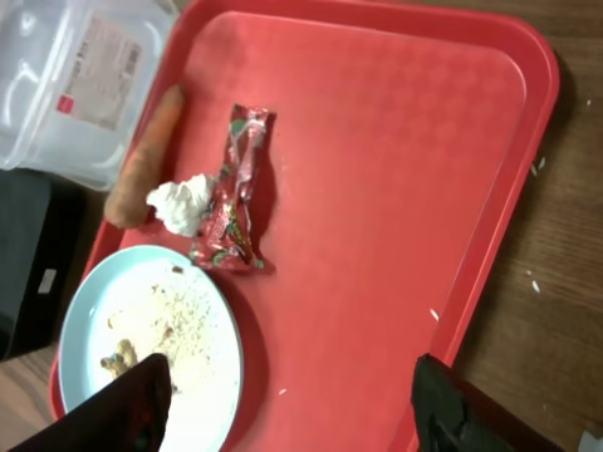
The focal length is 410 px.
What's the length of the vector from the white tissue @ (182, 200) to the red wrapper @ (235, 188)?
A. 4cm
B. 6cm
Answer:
A
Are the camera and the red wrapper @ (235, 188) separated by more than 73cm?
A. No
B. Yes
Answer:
A
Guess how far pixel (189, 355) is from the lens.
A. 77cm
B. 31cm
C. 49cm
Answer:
B
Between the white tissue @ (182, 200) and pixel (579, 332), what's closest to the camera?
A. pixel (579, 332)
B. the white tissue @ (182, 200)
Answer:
A
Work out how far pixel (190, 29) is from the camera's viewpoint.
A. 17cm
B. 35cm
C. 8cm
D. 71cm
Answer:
B
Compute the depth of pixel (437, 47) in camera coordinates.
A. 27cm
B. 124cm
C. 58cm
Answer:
A
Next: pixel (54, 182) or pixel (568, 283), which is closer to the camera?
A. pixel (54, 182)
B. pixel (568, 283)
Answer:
B
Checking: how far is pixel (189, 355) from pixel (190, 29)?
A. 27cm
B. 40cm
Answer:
A
